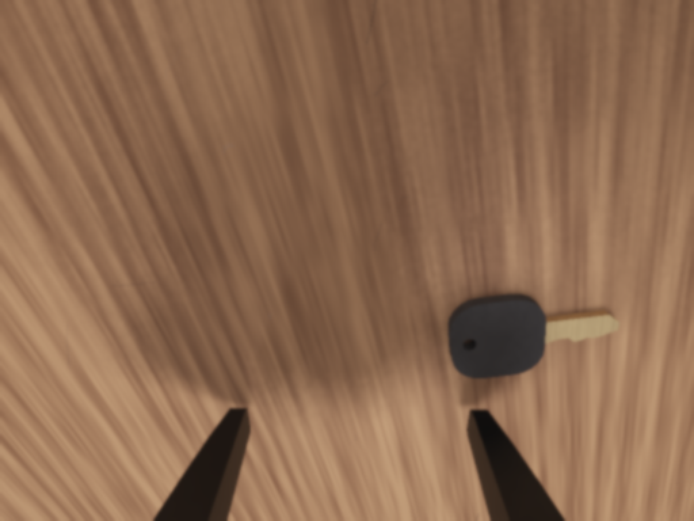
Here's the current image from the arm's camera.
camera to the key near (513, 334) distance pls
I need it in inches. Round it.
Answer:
5 inches.
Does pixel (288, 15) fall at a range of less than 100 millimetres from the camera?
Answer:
Yes.
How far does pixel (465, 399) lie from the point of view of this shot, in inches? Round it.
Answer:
5 inches.
